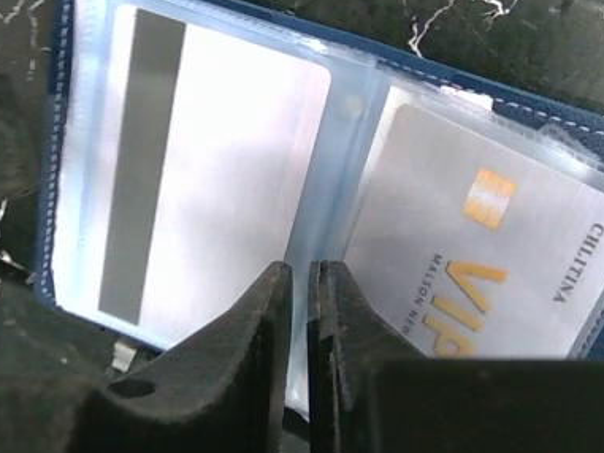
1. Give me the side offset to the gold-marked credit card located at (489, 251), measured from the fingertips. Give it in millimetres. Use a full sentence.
The left/right gap between the gripper fingers and the gold-marked credit card located at (489, 251) measures 41 mm to the right.
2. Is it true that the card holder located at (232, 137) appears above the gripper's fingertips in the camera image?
Yes.
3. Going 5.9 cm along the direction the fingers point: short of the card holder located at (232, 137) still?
no
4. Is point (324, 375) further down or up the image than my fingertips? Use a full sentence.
Point (324, 375) is further down in the image.
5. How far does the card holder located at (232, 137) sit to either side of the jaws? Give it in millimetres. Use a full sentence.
Measured sideways from the fingers, the position of the card holder located at (232, 137) is 16 mm to the left.
